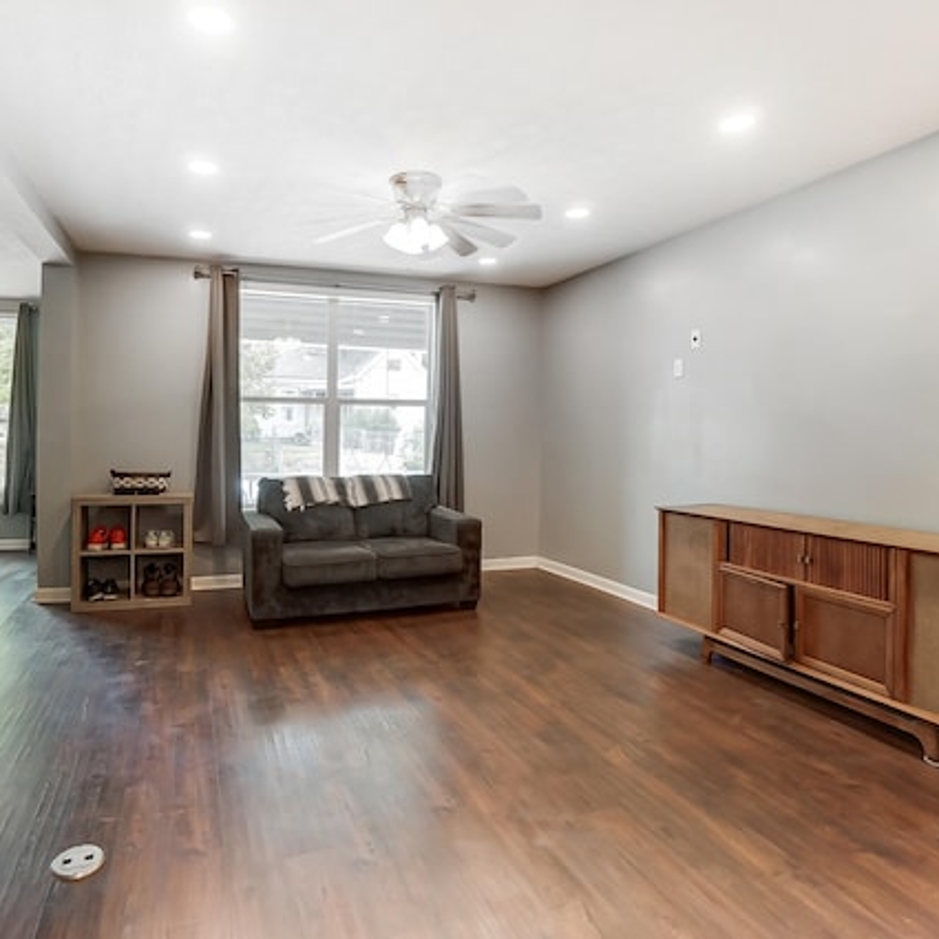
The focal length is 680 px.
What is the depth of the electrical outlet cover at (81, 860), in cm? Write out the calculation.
Edges: (53, 874), (104, 850)
Real span ≈ 16.5 cm
Apparent span = sqrt((104 - 53)^2 + (874 - 850)^2) = 56 px
Depth = focal length * real span / apparent span = 680 * 16.5 / 56 = 200.4 cm
